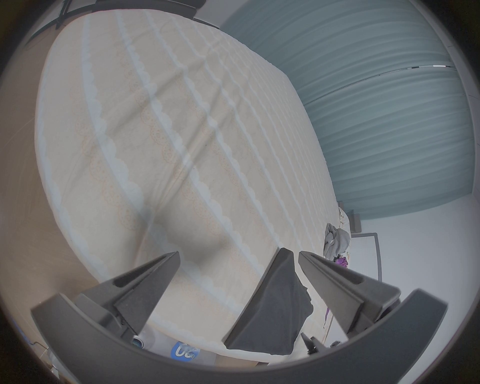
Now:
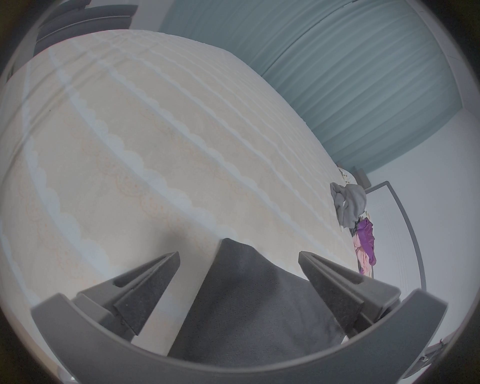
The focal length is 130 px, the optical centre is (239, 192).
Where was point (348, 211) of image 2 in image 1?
[332, 248]
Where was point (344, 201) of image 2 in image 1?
[332, 240]
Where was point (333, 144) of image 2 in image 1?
[342, 185]
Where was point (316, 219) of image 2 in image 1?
[311, 247]
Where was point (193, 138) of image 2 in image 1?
[276, 193]
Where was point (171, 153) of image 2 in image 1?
[270, 203]
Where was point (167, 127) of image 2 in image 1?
[268, 186]
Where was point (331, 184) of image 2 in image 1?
[328, 224]
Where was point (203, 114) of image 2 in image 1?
[280, 174]
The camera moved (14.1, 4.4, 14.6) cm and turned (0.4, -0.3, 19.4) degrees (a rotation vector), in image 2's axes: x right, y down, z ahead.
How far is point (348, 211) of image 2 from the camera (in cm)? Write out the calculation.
Match in image 1: (332, 248)
Lens distortion: too large to triangulate
Depth by eye ~ 36.8 cm
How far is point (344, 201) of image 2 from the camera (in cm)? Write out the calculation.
Match in image 1: (332, 240)
Lens distortion: too large to triangulate
Depth by eye ~ 41.1 cm
